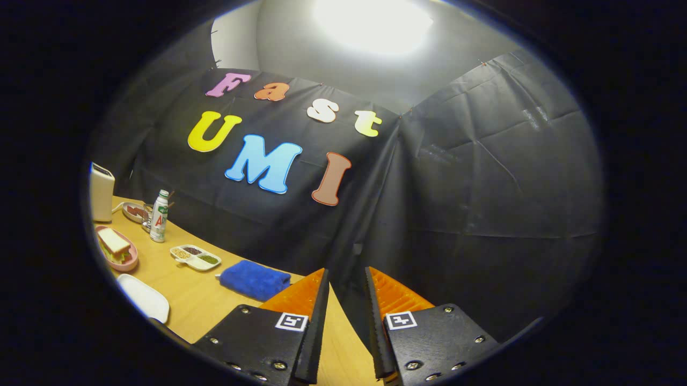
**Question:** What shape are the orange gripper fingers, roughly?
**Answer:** Pointed wedges, roughly triangular

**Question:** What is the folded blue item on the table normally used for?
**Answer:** It looks like a cloth or towel, which is normally used for wiping or drying things.

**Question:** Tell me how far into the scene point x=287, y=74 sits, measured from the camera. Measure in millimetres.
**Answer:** The camera sees point x=287, y=74 at a depth of 1020 mm.

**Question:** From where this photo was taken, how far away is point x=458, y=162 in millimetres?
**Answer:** The distance between the lens and point x=458, y=162 is 541 mm.

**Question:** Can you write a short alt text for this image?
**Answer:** Fisheye view of a two-fingered gripper beside a wooden table of household items, with colorful letters on a black curtain behind.

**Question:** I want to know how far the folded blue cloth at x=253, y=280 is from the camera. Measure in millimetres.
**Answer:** The distance between the lens and the folded blue cloth at x=253, y=280 is 373 mm.

